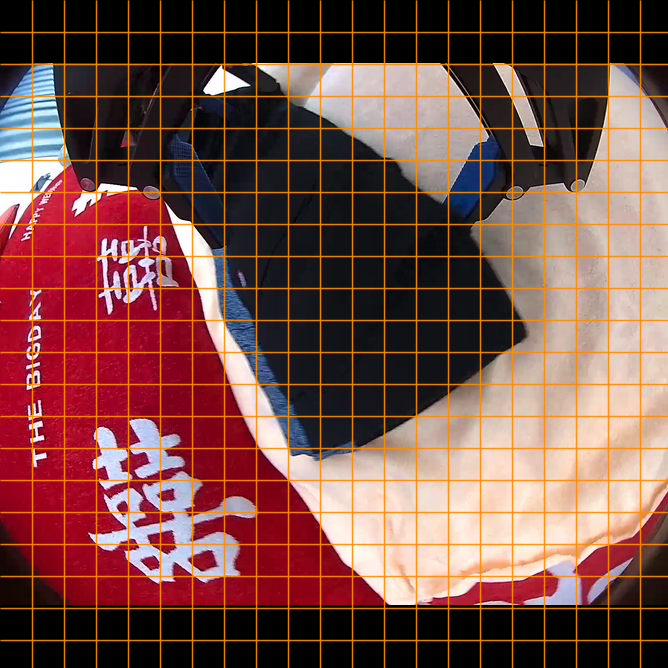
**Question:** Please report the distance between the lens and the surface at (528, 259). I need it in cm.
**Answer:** 9 centimetres from the camera.

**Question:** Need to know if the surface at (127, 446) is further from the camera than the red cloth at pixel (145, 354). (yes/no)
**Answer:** No

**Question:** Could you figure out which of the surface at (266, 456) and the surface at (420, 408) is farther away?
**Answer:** Looks like the surface at (266, 456).

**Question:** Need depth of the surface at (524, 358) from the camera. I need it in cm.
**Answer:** Estimated at 9 centimetres.

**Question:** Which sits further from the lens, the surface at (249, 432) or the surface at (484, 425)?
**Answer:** I think the surface at (249, 432).

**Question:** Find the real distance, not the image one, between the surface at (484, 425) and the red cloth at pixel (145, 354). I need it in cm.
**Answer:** About 34 centimetres apart.

